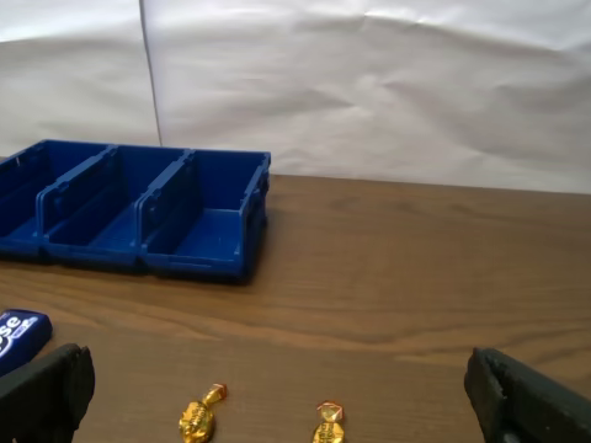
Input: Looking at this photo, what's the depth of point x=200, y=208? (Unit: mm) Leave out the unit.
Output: 503
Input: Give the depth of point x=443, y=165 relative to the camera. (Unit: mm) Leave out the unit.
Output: 587
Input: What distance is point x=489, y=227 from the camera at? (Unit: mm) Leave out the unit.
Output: 503
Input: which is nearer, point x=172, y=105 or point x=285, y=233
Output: point x=285, y=233
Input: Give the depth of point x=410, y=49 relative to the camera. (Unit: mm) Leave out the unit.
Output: 513
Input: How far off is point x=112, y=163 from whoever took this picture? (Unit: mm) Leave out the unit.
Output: 474
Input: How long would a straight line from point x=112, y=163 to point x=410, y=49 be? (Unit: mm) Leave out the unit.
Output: 393
